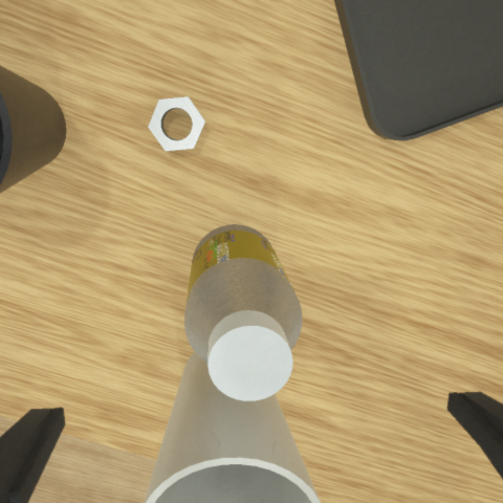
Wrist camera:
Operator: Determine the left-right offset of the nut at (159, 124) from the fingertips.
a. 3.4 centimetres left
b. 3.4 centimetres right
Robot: a
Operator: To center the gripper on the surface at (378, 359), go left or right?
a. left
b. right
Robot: b
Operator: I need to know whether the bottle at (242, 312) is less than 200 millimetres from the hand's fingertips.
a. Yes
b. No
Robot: a
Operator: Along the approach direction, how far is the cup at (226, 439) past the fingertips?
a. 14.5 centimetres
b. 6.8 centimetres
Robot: b
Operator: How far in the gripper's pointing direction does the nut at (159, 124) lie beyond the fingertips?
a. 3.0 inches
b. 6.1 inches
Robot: b
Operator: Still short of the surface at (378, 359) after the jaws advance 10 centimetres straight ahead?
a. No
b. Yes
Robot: b
